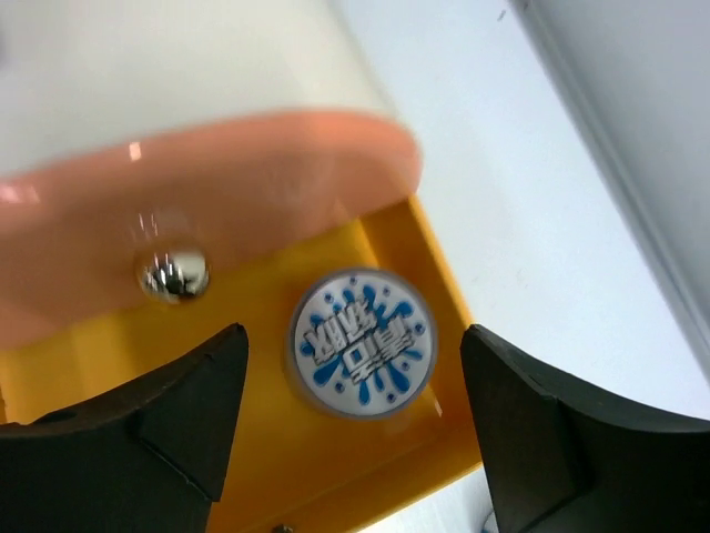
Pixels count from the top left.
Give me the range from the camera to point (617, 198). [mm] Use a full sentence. Point (617, 198) has a depth from the camera of 453 millimeters.
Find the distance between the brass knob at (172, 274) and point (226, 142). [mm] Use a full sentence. Measured point to point, the brass knob at (172, 274) and point (226, 142) are 45 millimeters apart.
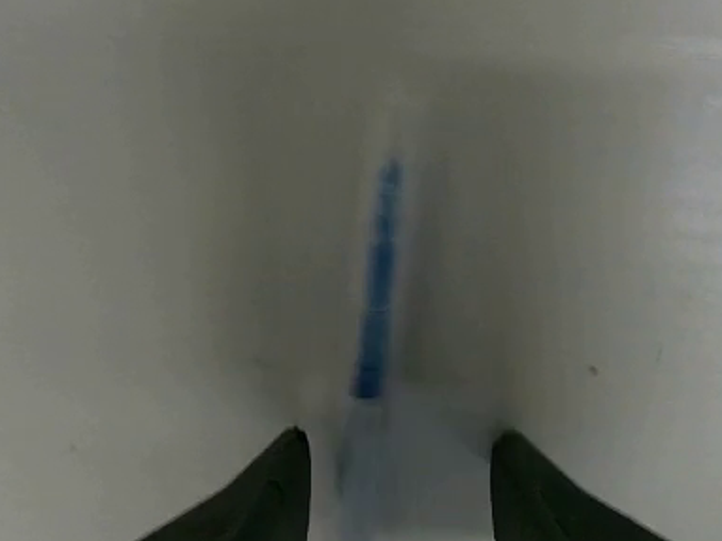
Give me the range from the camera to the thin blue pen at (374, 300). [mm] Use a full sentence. The thin blue pen at (374, 300) has a depth from the camera of 134 millimeters.
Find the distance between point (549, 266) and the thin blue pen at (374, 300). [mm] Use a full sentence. Measured point to point, point (549, 266) and the thin blue pen at (374, 300) are 32 millimeters apart.
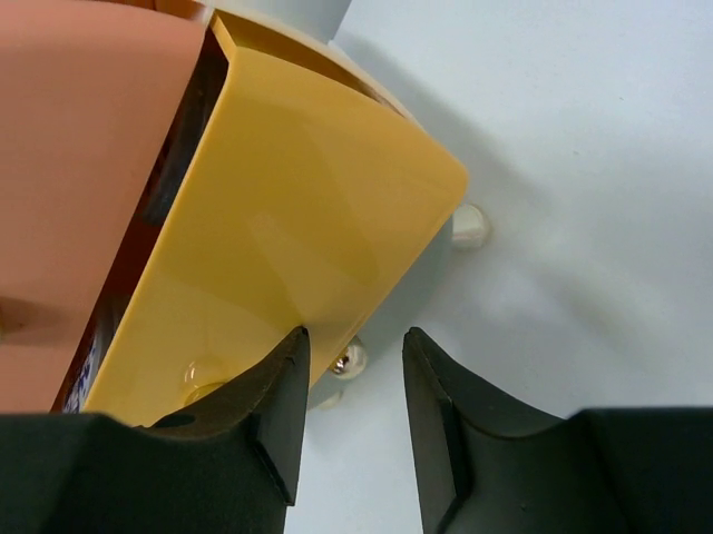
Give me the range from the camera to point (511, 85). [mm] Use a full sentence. Point (511, 85) has a depth from the camera of 246 millimeters.
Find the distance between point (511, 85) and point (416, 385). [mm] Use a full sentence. Measured point to point, point (511, 85) and point (416, 385) are 202 millimeters apart.
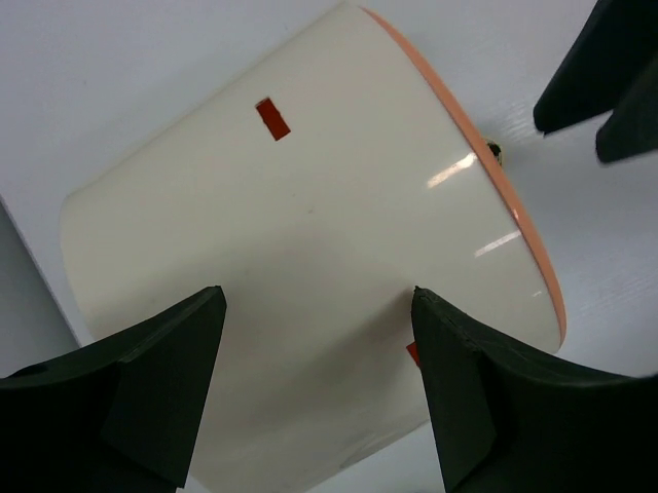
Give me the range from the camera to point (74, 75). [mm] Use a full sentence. Point (74, 75) has a depth from the camera of 400 millimeters.
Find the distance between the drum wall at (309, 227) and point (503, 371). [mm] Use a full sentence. Measured point to point, the drum wall at (309, 227) and point (503, 371) are 92 millimeters apart.
